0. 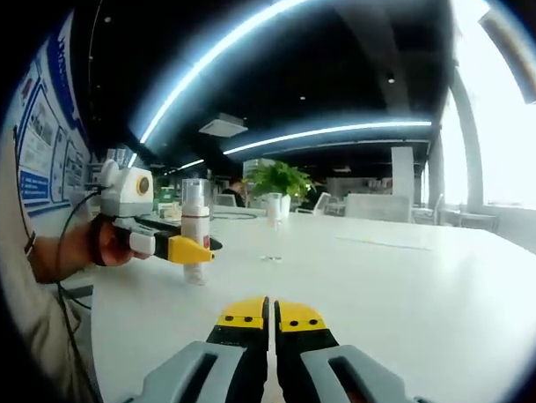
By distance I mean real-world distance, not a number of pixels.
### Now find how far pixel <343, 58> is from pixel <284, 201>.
Around 2.21 meters

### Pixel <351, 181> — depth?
Around 5.19 meters

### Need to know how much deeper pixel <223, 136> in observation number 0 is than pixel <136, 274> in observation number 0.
Around 4.19 meters

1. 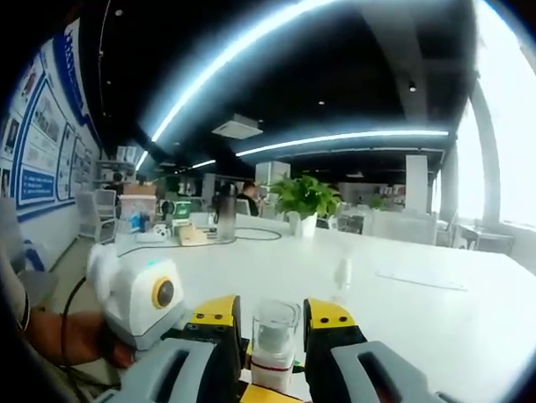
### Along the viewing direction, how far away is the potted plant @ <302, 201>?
Around 0.87 meters

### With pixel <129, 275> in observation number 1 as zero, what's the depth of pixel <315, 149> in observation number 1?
Around 4.63 meters

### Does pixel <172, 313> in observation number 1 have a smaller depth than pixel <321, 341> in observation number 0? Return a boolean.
False

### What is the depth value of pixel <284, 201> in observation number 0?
Around 1.03 meters

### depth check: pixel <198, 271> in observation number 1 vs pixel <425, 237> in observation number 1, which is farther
Pixel <425, 237> in observation number 1

